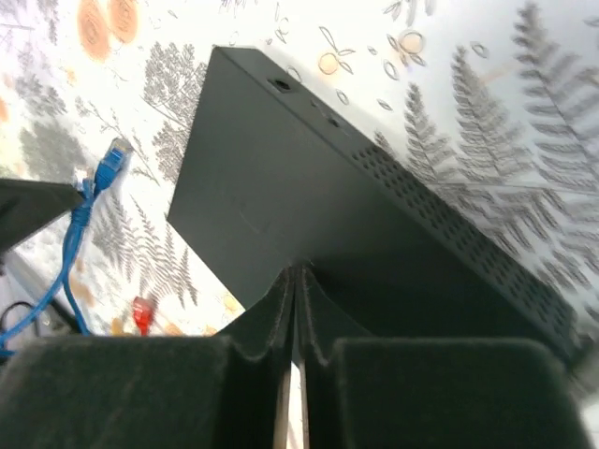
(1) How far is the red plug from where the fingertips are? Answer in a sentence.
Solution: The red plug lies roughly 0.212 m from the fingertips.
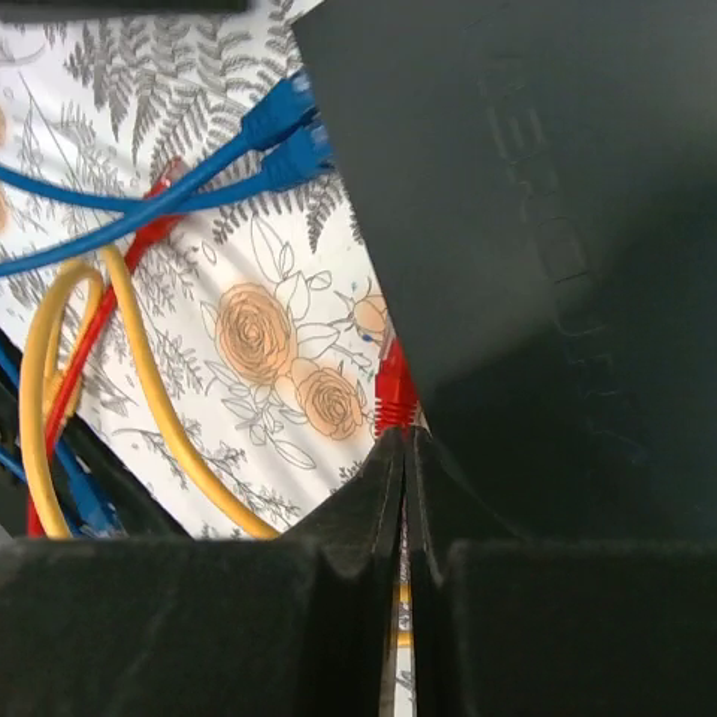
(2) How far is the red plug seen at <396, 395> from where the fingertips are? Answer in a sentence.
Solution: The red plug seen at <396, 395> lies roughly 0.029 m from the fingertips.
